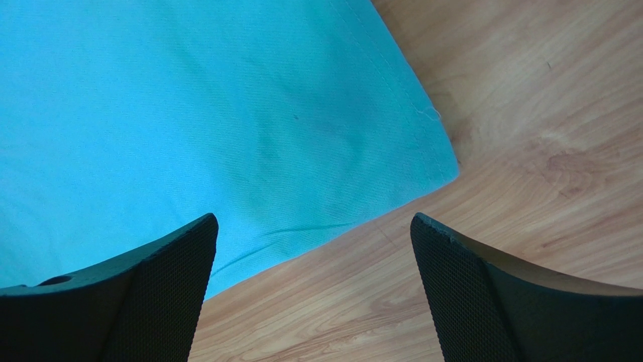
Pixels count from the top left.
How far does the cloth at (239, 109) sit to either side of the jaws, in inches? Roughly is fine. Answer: left by 2
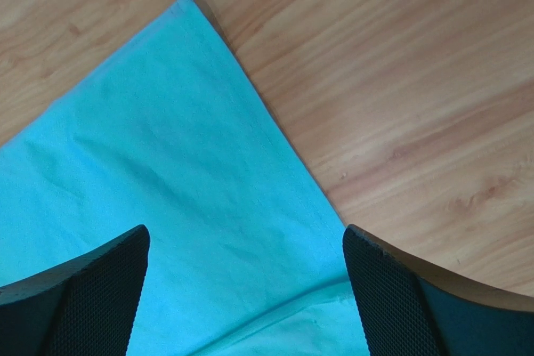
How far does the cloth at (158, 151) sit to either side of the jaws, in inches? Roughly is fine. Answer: left by 3
